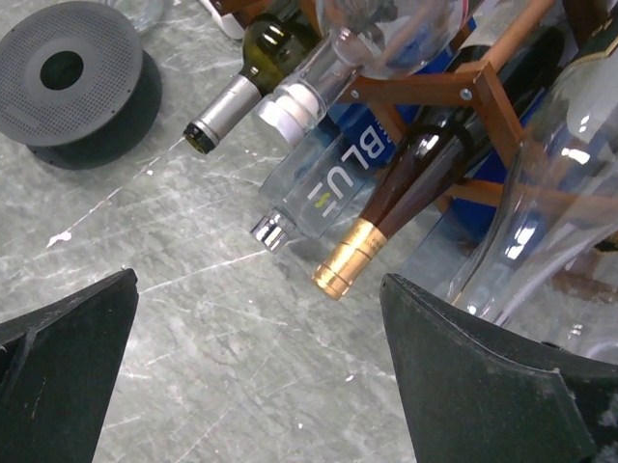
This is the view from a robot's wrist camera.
Prompt: remaining fingertip advance to the green bottle?
Response: about 25.5cm

Prompt: To grab the green bottle, do I steer left or right?
Response: right

